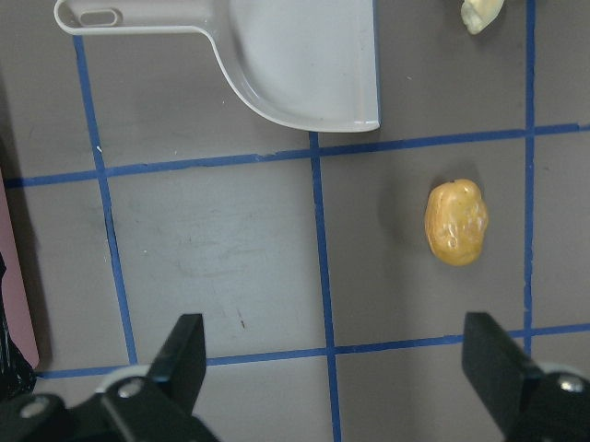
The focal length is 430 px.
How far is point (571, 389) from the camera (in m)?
0.097
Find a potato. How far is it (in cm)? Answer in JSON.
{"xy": [455, 216], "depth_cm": 43.6}
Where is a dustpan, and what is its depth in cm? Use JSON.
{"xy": [296, 59], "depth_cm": 45.3}
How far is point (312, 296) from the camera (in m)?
0.505
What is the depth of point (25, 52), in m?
0.451
